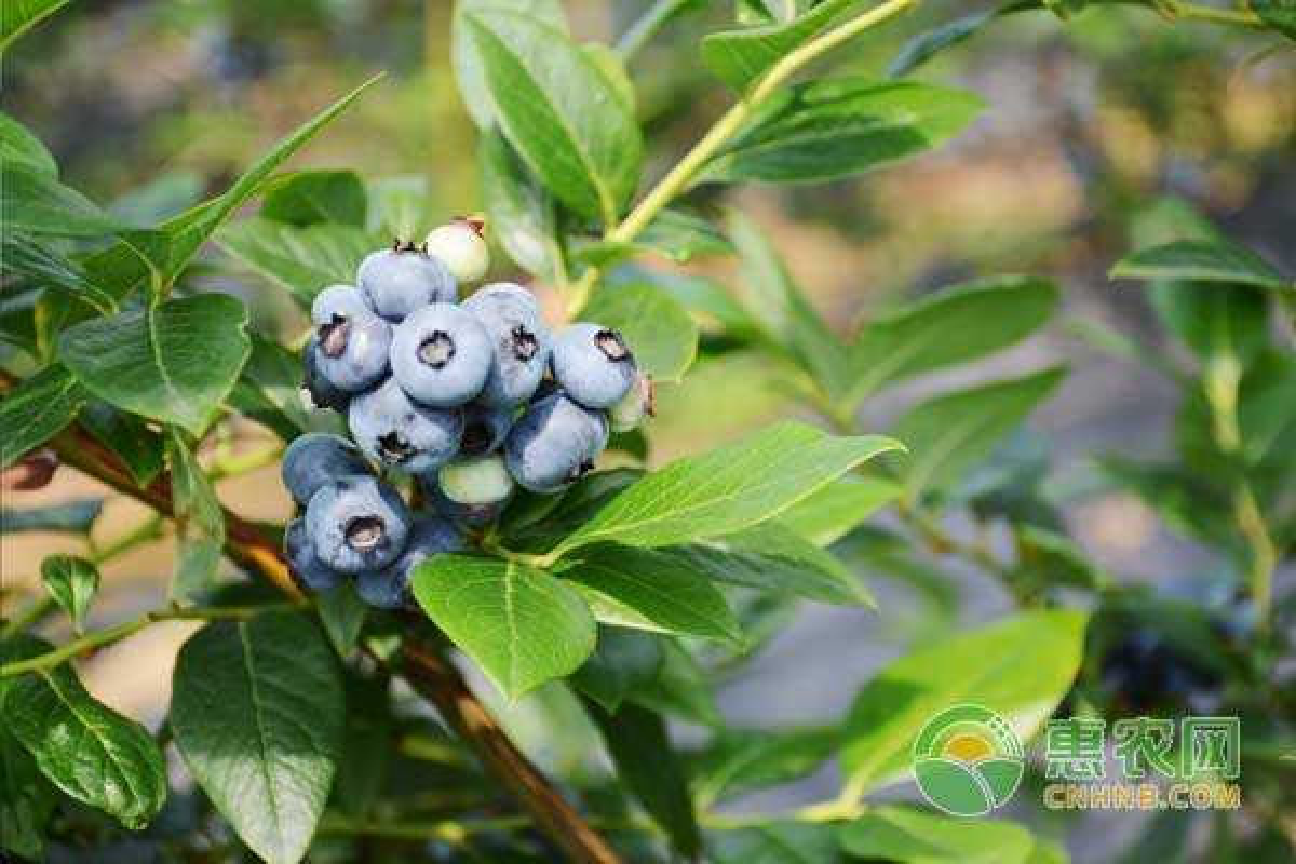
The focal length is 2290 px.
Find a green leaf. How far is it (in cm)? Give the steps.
Pixel: (726, 487)
Edges: (558, 547), (899, 443)
Span in the image = sqrt((899 - 558)^2 + (547 - 443)^2) = 357 px
Actual span: about 4.9 cm
Depth = focal length * actual span / span in the image = 2290 * 4.9 / 357 = 31.4 cm
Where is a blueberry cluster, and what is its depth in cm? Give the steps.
Pixel: (439, 411)
Edges: (288, 558), (543, 316)
Span in the image = sqrt((543 - 288)^2 + (558 - 316)^2) = 352 px
Actual span: about 4.9 cm
Depth = focal length * actual span / span in the image = 2290 * 4.9 / 352 = 31.9 cm
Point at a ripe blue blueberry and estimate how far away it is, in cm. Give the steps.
Pixel: (510, 342)
Edges: (504, 284), (519, 405)
Span in the image = sqrt((519 - 504)^2 + (405 - 284)^2) = 122 px
Actual span: about 1.7 cm
Depth = focal length * actual span / span in the image = 2290 * 1.7 / 122 = 31.9 cm
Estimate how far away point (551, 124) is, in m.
0.381
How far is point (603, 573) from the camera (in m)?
0.329
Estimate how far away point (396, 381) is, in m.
0.313
